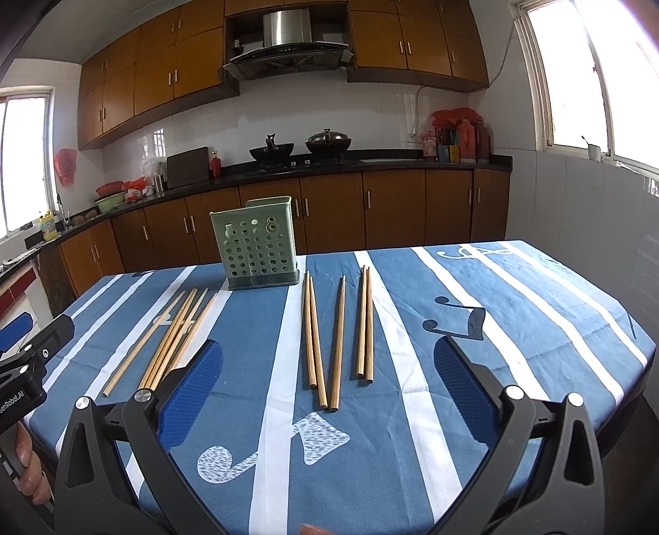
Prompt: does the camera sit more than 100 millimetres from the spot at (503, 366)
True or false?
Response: true

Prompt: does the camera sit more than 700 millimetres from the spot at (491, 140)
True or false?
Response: true

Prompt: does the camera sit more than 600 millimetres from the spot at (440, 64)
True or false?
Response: true

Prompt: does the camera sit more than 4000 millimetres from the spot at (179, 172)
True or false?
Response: false

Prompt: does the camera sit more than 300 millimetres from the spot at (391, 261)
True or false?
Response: true

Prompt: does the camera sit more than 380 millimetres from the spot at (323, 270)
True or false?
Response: true

